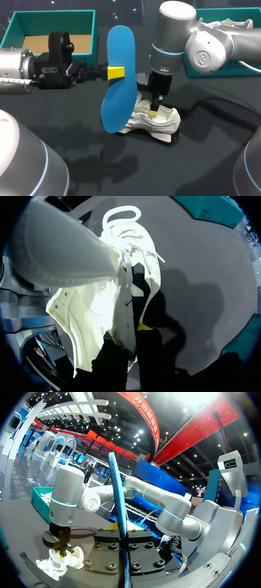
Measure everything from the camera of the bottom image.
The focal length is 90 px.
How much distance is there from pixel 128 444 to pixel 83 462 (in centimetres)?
397.5

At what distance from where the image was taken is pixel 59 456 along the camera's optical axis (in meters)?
3.857

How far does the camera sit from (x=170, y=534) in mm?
313

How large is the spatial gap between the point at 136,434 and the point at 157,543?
6.066m

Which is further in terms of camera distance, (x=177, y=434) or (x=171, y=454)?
(x=171, y=454)

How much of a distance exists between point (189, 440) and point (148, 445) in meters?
3.044

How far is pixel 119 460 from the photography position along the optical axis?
6.635 metres

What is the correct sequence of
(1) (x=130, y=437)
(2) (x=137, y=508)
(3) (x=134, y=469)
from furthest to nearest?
(1) (x=130, y=437)
(2) (x=137, y=508)
(3) (x=134, y=469)

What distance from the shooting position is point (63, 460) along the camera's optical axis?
4.135 meters

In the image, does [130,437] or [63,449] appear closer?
[63,449]

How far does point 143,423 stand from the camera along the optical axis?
3.721 m

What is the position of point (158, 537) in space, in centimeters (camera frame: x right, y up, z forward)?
(96.5, -149.2, 227.7)

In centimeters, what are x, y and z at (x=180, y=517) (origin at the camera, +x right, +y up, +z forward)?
(22.5, -11.6, 30.1)

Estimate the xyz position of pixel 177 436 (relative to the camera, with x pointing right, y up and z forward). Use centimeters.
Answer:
(250.0, 270.6, 318.8)

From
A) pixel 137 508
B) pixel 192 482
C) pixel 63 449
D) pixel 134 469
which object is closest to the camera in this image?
pixel 134 469

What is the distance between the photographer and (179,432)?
2.906m

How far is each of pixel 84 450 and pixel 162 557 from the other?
26.102 feet

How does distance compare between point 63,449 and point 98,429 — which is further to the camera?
point 98,429

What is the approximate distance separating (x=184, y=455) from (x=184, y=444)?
1767 mm

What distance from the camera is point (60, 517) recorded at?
0.600 feet

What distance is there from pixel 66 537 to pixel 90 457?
282.30 inches

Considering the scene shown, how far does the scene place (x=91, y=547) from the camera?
1.505ft

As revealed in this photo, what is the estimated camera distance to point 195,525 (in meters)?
0.306
